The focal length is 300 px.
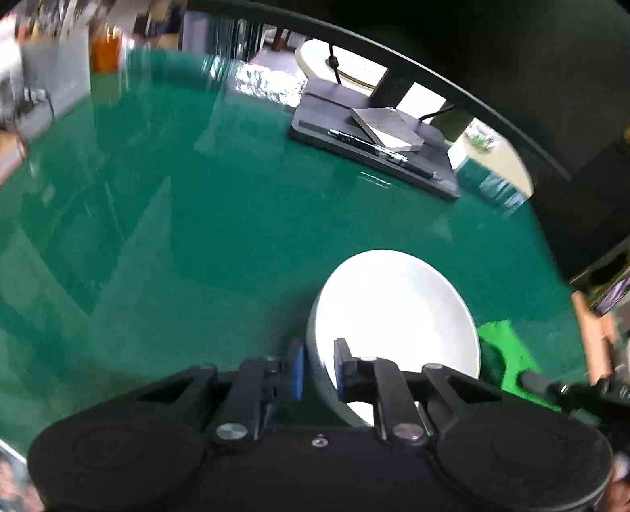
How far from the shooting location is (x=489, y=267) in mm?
308

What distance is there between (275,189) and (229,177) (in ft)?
0.14

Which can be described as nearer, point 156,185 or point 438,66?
point 156,185

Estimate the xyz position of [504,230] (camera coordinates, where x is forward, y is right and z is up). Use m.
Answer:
(0.371, 0.272, 0.040)

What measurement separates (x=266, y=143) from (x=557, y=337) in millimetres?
437

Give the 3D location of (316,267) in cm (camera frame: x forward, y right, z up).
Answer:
(22.3, 0.1, -0.8)

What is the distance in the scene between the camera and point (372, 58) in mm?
255

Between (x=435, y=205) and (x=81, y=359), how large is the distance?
0.36 metres

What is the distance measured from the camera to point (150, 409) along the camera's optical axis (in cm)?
5.9

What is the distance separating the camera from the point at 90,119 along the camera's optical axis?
0.23 meters

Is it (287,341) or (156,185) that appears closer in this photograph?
(287,341)

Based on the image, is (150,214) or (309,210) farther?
(309,210)

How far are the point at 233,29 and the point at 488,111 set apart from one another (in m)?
1.97

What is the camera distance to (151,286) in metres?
0.17

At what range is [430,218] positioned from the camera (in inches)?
12.17

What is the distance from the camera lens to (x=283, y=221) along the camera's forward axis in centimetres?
23.6

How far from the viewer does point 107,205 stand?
18.9 centimetres

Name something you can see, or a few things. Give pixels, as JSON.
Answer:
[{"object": "white bowl", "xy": [393, 317]}, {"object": "green cloth", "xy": [504, 357]}, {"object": "green glass tabletop", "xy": [195, 236]}]
